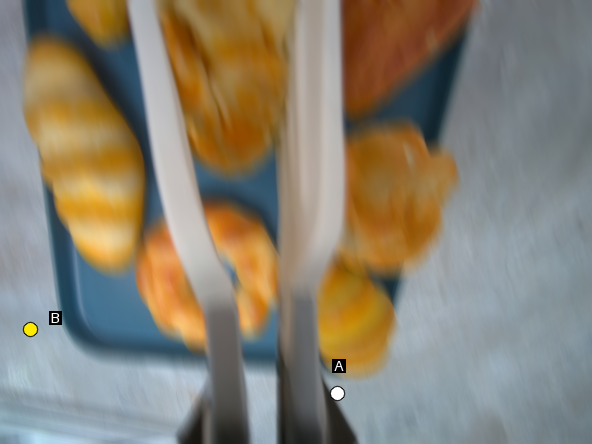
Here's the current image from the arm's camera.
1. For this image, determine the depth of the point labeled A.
24.4 centimeters
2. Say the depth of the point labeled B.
18.0 centimeters
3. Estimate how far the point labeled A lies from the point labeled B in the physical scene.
28.6 centimeters
